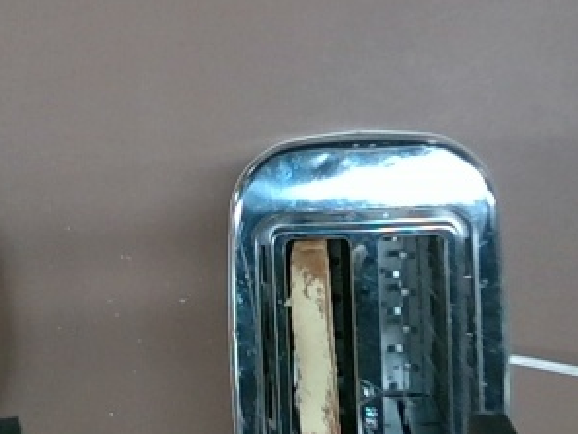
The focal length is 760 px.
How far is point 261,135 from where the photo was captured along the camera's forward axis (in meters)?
0.596

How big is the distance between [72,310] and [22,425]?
0.104 m

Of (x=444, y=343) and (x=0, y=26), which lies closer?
(x=444, y=343)

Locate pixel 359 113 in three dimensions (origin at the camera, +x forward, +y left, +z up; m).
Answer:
(0.590, -0.055, 0.082)

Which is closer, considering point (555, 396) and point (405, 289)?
point (405, 289)

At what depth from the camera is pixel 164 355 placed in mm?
615

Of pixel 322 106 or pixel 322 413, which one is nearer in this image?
pixel 322 413

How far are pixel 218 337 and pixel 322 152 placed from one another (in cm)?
24.7

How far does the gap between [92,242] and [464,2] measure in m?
0.352

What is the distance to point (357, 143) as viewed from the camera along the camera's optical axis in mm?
416

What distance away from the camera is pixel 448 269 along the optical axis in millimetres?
422

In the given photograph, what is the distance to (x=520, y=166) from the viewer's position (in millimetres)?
586

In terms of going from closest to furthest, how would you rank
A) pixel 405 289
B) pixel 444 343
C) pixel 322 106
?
pixel 444 343 → pixel 405 289 → pixel 322 106

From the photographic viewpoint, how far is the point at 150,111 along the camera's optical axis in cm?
60.0

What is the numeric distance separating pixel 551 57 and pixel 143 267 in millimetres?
363

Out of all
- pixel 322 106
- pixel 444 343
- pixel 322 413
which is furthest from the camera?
pixel 322 106

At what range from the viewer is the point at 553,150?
583 mm

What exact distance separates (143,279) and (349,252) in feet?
0.799

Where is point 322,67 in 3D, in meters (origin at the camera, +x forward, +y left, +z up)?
(0.589, -0.026, 0.119)

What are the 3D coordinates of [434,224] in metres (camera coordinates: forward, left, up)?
(0.413, -0.080, -0.004)

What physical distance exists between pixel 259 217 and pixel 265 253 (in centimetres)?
2.1

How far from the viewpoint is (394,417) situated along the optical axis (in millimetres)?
506

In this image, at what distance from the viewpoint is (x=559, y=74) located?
0.578 metres
